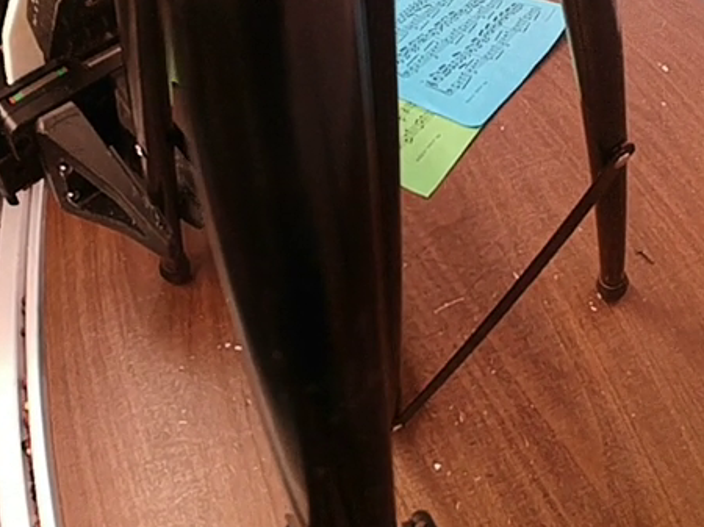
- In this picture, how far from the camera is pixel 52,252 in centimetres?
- Approximately 33 cm.
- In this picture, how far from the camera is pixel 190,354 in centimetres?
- Approximately 28 cm.
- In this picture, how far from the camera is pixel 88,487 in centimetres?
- Approximately 24 cm.
